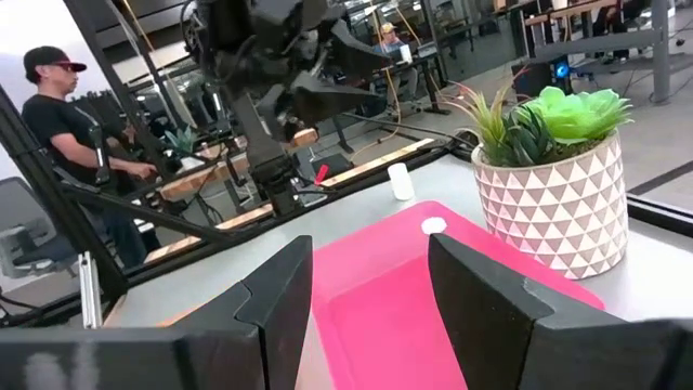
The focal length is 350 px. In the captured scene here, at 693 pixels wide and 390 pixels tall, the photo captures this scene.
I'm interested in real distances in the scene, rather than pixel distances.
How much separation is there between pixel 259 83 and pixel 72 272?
326.7cm

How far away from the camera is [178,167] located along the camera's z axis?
1861 millimetres

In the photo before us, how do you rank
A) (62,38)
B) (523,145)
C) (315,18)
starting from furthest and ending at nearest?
(62,38)
(315,18)
(523,145)

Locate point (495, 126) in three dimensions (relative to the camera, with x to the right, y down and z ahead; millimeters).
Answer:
(144, -62, 334)

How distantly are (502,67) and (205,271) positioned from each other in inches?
193.77

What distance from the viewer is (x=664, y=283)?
0.965 feet

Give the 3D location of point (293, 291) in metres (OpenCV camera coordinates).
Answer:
(-0.011, 0.022, 0.077)

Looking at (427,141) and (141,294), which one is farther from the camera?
(427,141)

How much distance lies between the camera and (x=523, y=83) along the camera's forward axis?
10.581 feet

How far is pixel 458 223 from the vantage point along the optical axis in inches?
15.12

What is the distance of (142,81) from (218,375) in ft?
12.721

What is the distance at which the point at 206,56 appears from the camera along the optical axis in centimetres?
41.9

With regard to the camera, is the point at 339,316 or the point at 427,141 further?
the point at 427,141

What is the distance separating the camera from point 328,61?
1.373 ft

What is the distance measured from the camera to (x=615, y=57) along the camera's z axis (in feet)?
9.684

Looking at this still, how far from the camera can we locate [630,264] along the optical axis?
323mm

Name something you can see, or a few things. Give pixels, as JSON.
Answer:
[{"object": "cap", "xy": [47, 57]}]

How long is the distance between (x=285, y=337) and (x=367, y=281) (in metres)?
0.383
